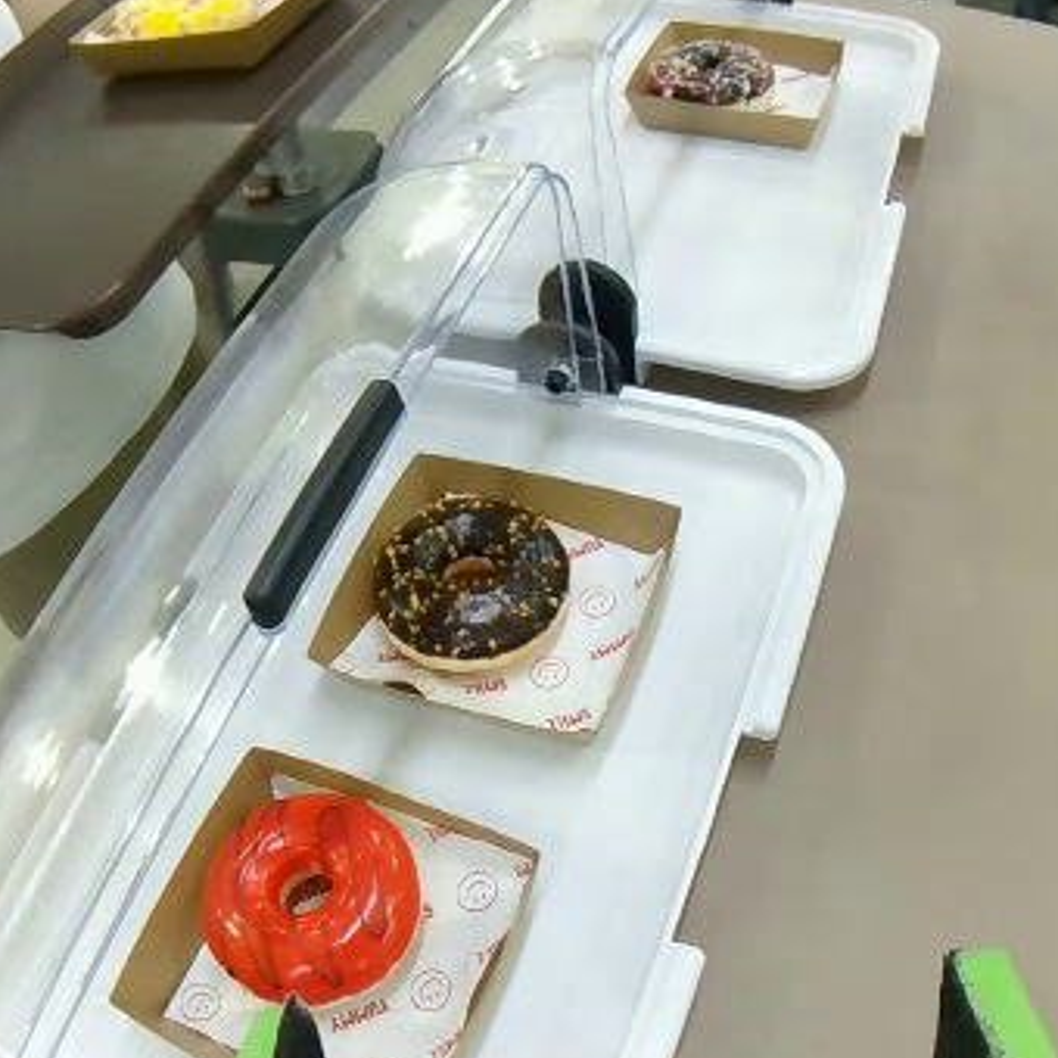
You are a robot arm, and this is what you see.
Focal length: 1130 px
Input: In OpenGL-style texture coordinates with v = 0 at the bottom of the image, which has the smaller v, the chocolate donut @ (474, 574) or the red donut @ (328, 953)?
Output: the red donut
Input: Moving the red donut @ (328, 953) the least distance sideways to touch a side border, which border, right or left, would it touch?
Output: left
